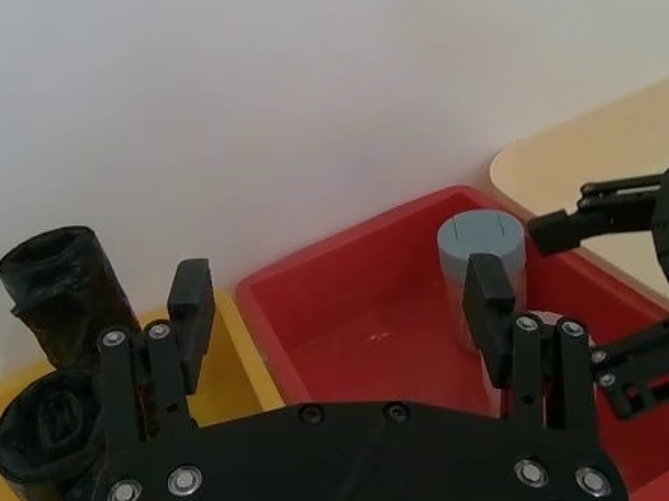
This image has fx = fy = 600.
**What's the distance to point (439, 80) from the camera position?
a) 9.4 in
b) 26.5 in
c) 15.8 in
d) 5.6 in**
c) 15.8 in

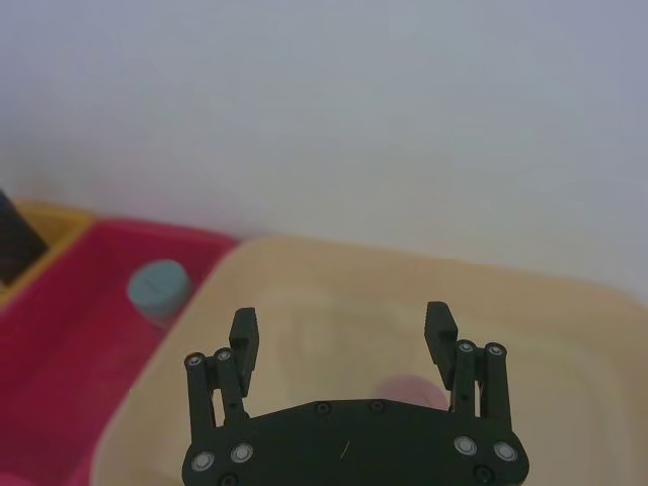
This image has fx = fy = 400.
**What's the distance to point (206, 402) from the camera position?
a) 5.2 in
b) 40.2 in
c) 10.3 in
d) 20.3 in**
a) 5.2 in

